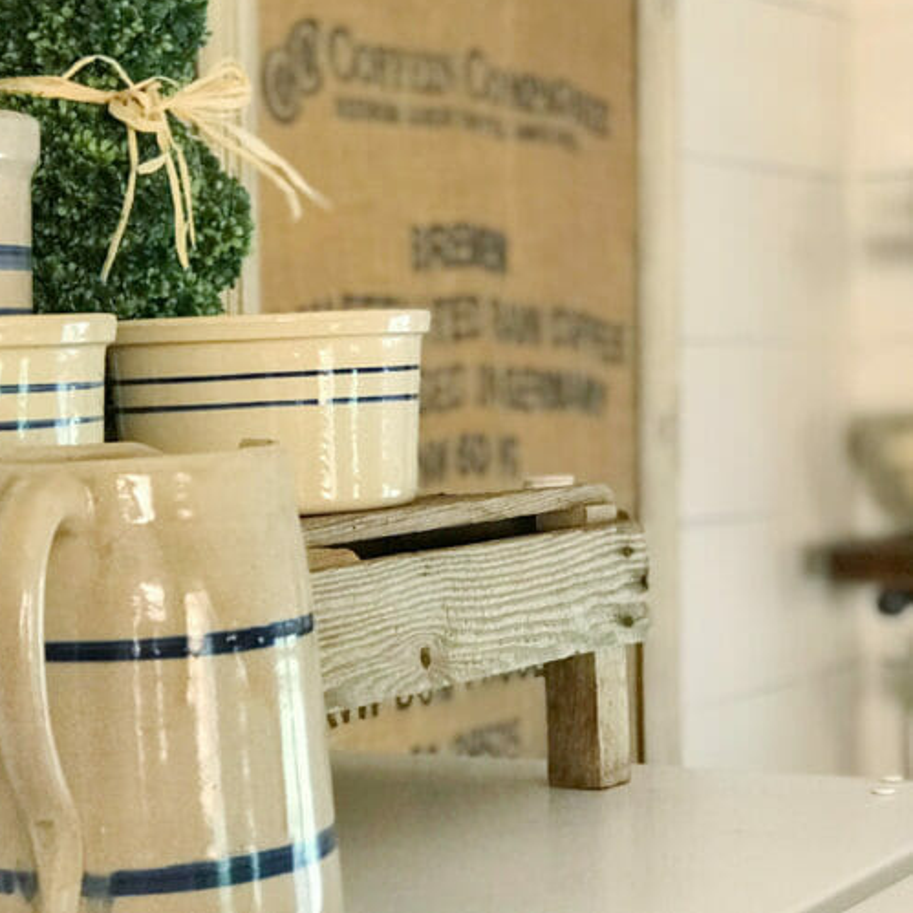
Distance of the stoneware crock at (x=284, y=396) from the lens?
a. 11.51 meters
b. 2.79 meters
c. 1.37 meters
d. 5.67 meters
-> c. 1.37 meters
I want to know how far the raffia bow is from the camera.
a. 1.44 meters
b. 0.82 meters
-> a. 1.44 meters
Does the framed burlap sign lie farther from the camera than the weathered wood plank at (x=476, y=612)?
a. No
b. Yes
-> b. Yes
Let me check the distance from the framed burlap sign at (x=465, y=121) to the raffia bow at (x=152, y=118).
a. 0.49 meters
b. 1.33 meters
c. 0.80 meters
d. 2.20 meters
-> b. 1.33 meters
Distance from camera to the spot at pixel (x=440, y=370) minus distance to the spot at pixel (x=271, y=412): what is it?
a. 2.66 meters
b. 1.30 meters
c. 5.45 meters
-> b. 1.30 meters
